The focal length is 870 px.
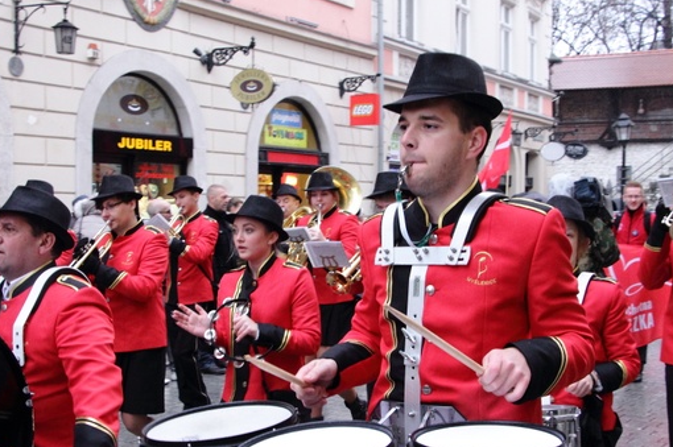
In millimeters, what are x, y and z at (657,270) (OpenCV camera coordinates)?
(1819, 269, 4850)

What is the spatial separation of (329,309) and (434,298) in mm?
5889

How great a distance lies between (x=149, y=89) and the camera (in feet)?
45.8

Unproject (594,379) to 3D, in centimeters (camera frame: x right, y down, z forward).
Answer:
(117, 71, 389)

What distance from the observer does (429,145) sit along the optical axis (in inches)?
107

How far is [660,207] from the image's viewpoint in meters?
4.65

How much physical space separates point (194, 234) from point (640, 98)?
32.4 meters

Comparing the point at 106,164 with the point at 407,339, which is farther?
the point at 106,164

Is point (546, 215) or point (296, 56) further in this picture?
point (296, 56)

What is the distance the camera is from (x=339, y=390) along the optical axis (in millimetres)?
2987

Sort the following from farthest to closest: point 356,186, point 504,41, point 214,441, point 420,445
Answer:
1. point 504,41
2. point 356,186
3. point 214,441
4. point 420,445

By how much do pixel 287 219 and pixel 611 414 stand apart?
668 centimetres

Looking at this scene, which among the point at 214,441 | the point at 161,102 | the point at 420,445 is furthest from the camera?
the point at 161,102

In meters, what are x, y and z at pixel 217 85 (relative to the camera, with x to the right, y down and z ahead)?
(-2.03, -2.35, 14.86)

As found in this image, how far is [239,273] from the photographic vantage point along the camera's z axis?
5.37 m

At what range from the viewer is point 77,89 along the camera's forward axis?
12.3 m

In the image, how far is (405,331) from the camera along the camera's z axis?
269cm

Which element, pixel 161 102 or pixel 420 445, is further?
pixel 161 102

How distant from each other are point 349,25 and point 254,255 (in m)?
14.1

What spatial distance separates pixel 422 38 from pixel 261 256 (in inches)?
673

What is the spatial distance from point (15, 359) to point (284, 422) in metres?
0.98

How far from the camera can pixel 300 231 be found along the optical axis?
8.36 meters

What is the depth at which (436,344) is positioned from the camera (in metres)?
2.51
